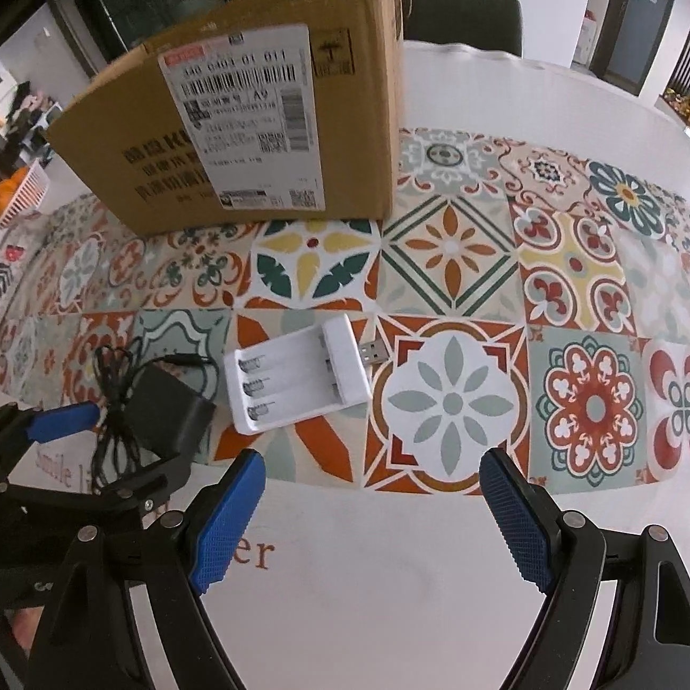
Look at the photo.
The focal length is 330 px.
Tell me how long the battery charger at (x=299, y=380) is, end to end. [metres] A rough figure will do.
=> 0.09 m.
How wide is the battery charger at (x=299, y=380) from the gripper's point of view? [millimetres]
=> Looks like 48 mm.
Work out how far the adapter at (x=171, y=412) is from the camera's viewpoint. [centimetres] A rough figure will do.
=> Somewhere near 15 cm.
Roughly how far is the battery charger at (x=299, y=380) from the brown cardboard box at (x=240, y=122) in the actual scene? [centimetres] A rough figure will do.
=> 14 cm
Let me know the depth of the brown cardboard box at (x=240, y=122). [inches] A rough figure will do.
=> Close to 5 in.
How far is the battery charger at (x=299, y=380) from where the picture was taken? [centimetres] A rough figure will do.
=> Depth: 17 cm.
